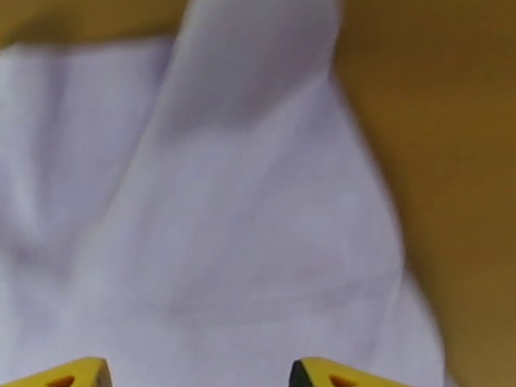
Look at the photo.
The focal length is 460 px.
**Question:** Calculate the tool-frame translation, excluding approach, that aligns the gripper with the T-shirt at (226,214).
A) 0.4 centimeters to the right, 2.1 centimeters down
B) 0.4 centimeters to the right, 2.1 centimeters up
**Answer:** A)

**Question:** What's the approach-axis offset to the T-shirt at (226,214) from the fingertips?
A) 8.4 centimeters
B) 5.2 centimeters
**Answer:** A)

